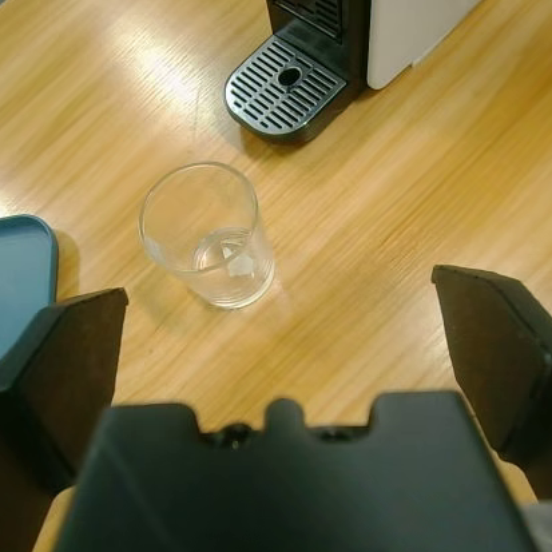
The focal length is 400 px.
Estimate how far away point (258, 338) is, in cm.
29.2
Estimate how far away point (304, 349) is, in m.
0.28
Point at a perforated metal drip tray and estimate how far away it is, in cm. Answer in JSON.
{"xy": [280, 90], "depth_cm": 31.4}
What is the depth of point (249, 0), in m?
0.38
